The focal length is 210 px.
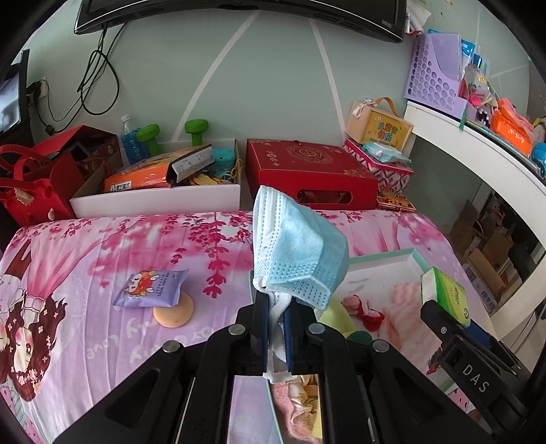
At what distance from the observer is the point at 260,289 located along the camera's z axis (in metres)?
0.096

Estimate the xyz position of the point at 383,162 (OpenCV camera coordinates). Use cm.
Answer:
(33.6, -21.9, 54.6)

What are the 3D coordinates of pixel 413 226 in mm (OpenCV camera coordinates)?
(336, -21, 419)

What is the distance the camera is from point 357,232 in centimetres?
37.7

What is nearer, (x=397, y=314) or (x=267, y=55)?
(x=397, y=314)

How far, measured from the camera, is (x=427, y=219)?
45.2cm

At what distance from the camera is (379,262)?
0.310m

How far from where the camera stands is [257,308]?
0.284 ft

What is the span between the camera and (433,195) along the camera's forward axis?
95.9 centimetres

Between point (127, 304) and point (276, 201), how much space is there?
0.738 ft

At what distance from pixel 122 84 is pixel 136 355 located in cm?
71.0

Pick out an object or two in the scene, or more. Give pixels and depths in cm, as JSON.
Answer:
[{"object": "pink floral bedsheet", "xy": [103, 246], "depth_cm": 27.5}, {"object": "pack", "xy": [444, 295], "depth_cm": 13.1}, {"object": "round orange puff", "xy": [173, 314], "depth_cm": 21.1}, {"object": "purple wipes packet", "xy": [150, 288], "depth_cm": 21.4}, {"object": "blue face mask", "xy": [299, 249], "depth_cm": 9.6}]

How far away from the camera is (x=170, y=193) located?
36.2cm

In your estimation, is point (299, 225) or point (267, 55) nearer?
point (299, 225)

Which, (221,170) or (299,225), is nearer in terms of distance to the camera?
(299,225)

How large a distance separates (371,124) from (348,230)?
41.9 centimetres

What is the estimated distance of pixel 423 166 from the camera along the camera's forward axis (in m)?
0.812

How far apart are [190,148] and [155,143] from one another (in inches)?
6.85
